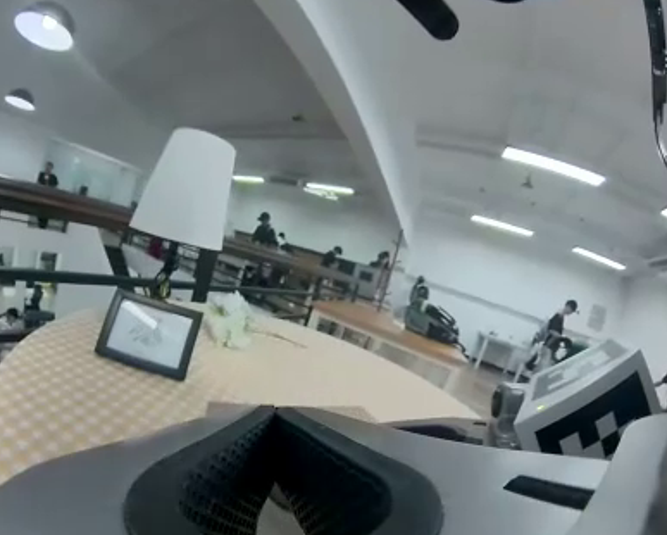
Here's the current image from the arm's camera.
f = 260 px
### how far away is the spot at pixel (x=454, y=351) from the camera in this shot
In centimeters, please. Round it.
Around 160 cm.

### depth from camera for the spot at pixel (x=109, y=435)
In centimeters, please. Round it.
Around 17 cm.

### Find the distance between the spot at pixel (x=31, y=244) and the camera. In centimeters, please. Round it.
Around 273 cm.

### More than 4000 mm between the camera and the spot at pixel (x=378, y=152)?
No.

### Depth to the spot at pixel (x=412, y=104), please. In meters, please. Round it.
Around 3.29 m.

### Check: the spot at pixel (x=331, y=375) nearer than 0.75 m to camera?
Yes.

